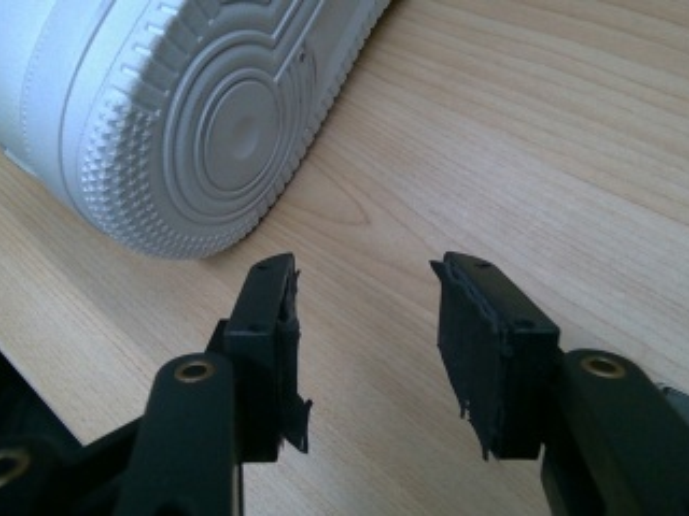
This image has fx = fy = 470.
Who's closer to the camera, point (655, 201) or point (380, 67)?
point (655, 201)
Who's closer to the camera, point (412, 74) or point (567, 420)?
point (567, 420)
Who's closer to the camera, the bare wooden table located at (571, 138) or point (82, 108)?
point (82, 108)
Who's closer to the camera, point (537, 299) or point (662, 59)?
point (537, 299)
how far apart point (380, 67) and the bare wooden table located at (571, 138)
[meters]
0.078
